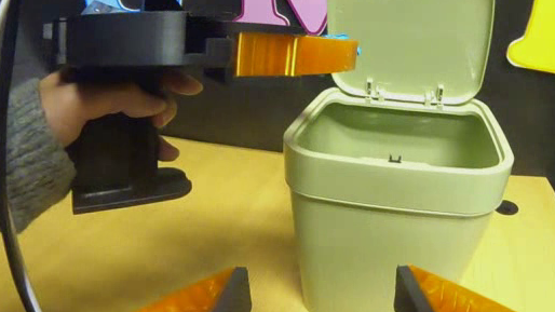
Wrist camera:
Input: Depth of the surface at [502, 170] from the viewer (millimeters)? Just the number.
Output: 223
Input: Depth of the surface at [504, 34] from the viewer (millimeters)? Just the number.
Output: 435
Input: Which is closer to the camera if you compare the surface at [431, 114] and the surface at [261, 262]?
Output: surface at [431, 114]
